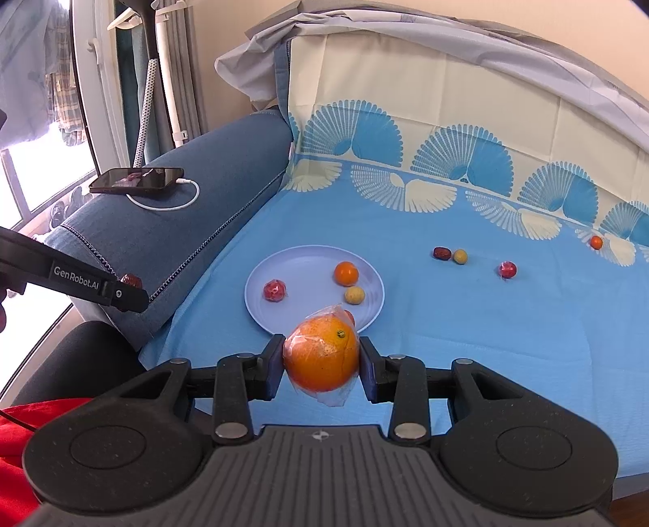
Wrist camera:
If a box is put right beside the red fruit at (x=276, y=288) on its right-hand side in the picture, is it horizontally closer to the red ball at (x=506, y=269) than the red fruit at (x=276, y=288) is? yes
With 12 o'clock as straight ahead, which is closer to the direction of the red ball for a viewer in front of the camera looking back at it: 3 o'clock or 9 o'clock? 9 o'clock
